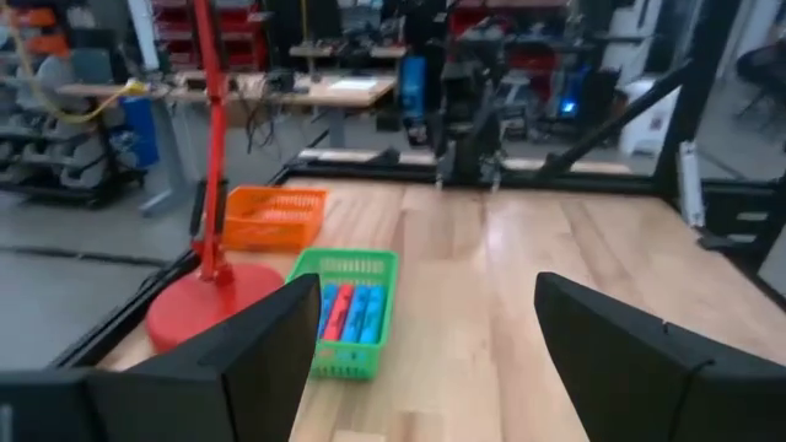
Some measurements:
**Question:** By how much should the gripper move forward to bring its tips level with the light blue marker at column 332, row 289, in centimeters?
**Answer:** approx. 31.4 centimeters

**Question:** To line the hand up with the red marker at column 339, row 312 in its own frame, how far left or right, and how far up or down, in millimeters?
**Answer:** left by 72 millimeters, down by 180 millimeters

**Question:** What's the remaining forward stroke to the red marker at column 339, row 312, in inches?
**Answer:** approx. 10.8 inches

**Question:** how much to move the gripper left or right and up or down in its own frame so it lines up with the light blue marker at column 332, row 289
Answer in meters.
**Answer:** left by 0.086 meters, down by 0.174 meters

